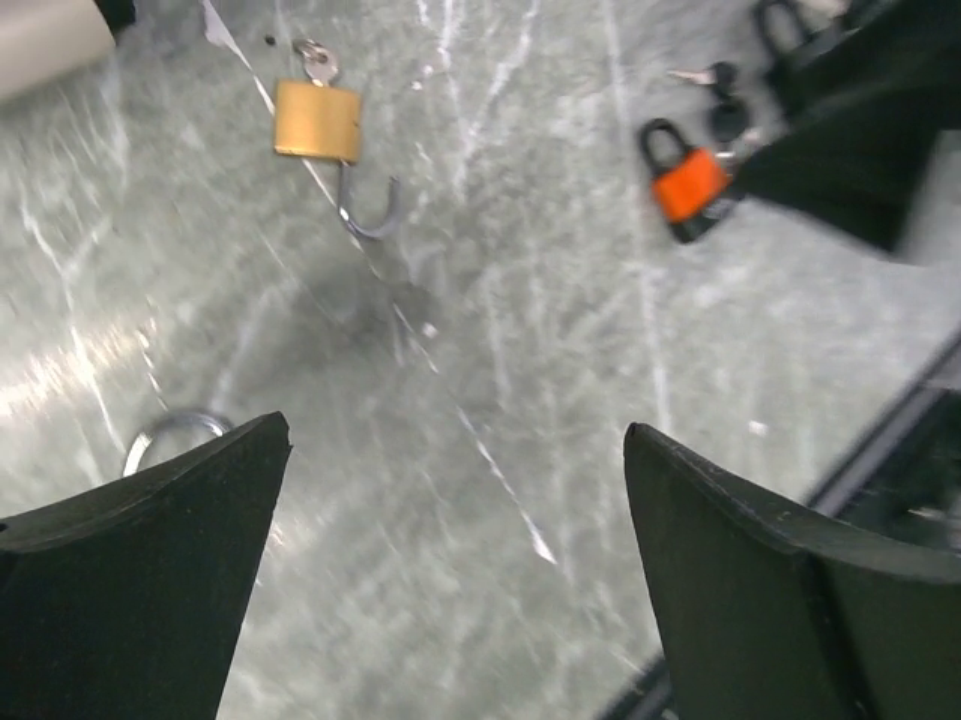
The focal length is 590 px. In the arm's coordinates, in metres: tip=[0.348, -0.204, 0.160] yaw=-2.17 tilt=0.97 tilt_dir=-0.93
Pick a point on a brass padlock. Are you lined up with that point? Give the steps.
Brass padlock: at (319, 116)
Where the gripper would land if lowered vertically: (339, 403)
Error right in the picture ~ -0.014 m
Error up in the picture ~ 0.129 m
Picture right, in the arm's axes = (cos(yaw), sin(yaw)) = (cos(-2.17), sin(-2.17)) = (-0.564, -0.826)
Picture up, in the arm's axes = (-sin(yaw), cos(yaw)) = (0.826, -0.564)
Move = error right * picture right + error up * picture up = -0.014 * (-0.564, -0.826) + 0.129 * (0.826, -0.564) = (0.114, -0.061) m
Target = tip + move = (0.348, -0.204) + (0.114, -0.061) = (0.462, -0.265) m
Length of the move = sqrt(0.114**2 + (-0.061)**2) = 0.129 m
Lined up (within 0.02 m)? 0.129 >= 0.02, so no
